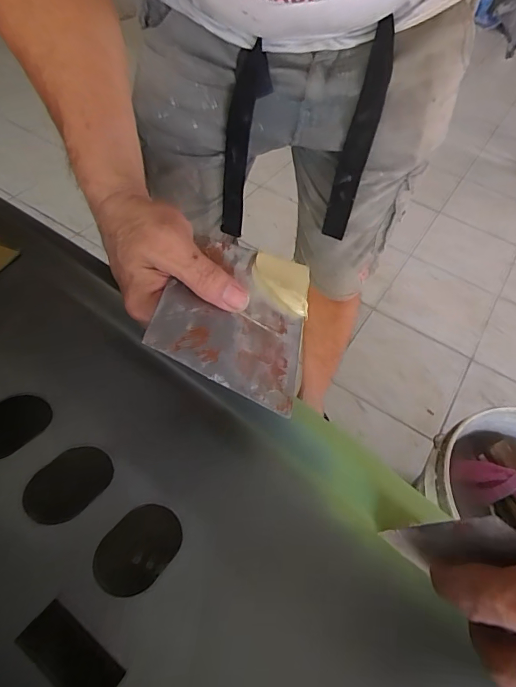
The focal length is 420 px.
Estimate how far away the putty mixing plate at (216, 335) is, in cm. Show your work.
Edges: (150, 322), (299, 386)
Real size ≈ 11.2 cm
Size in the image = sqrt((299 - 150)^2 + (386 - 322)^2) = 162 px
Distance from the camera = focal length * real size / size in the image = 420 * 11.2 / 162 = 29.0 cm
